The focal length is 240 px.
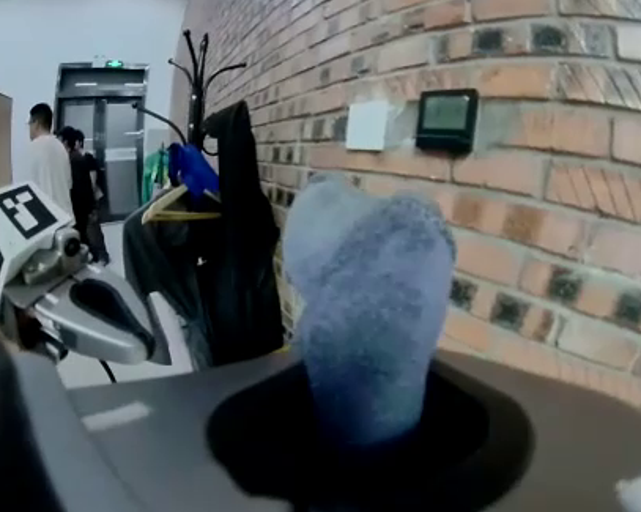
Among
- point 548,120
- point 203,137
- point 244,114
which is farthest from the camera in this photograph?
point 203,137

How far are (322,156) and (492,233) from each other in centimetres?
38.6

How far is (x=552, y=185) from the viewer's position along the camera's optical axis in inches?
7.19

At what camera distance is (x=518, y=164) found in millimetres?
208

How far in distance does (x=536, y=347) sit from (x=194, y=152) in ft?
3.020

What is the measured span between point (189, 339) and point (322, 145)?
36.14 inches

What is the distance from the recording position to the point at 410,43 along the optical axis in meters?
0.273

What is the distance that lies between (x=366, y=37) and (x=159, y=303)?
1.006 m

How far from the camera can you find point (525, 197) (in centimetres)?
21.2

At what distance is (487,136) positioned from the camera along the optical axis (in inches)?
9.04

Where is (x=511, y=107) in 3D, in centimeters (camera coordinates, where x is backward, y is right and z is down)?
(-19.5, 22.4, -18.0)

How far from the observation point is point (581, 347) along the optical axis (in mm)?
181

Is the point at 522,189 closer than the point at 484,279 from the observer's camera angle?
Yes

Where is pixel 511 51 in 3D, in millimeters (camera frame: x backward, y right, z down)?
(-169, 224, -255)

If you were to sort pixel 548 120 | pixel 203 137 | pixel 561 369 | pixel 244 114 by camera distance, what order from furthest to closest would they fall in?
pixel 203 137
pixel 244 114
pixel 561 369
pixel 548 120

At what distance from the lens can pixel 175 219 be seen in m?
0.644

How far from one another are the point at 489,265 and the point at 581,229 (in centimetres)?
12.8

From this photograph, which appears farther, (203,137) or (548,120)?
(203,137)

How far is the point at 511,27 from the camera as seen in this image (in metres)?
0.155

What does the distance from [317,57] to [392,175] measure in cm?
36.5

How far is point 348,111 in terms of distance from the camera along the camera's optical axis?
0.412 meters

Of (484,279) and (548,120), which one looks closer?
(548,120)

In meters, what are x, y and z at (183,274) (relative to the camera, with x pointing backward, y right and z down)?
(-0.863, -0.512, 0.076)
